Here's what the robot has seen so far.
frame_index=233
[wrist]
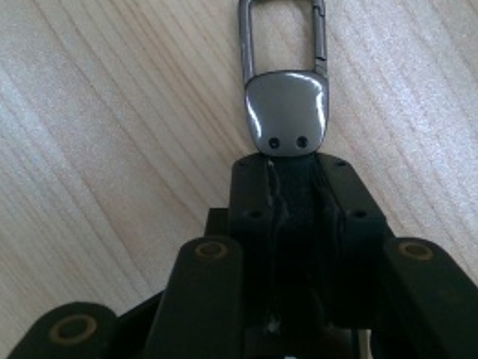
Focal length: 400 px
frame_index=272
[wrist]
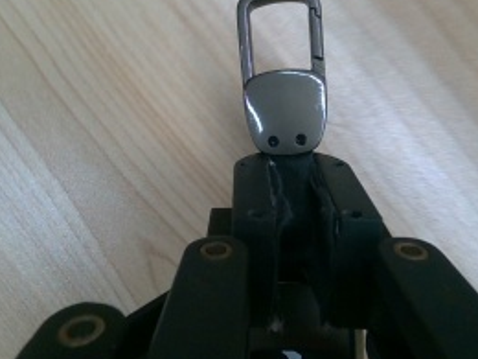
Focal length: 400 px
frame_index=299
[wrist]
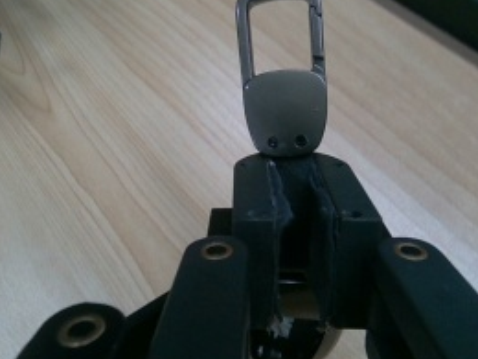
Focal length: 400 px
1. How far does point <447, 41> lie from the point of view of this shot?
221 millimeters.
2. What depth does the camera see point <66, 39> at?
266 millimeters.
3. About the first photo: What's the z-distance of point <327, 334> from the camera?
80 millimeters.
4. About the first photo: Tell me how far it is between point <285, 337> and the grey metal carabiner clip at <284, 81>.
51 millimeters.
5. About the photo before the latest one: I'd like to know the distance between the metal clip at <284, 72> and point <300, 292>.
45 millimeters.
